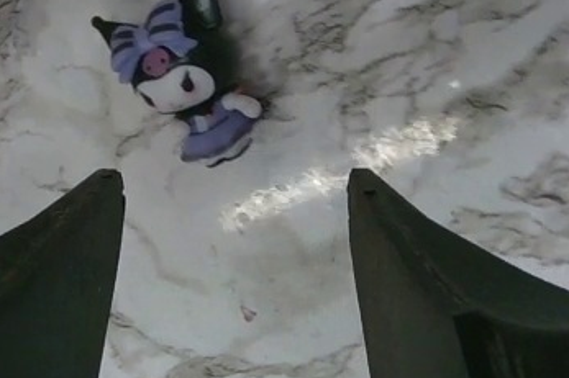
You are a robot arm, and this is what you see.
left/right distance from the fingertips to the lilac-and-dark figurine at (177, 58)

2.1 cm to the left.

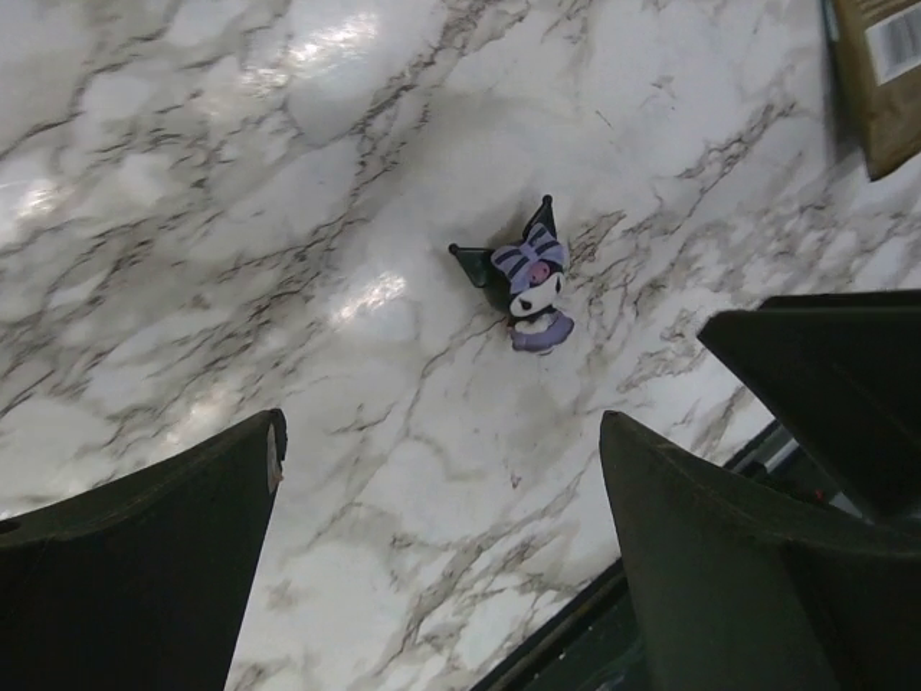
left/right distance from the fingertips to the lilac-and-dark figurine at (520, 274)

3.0 cm to the right.

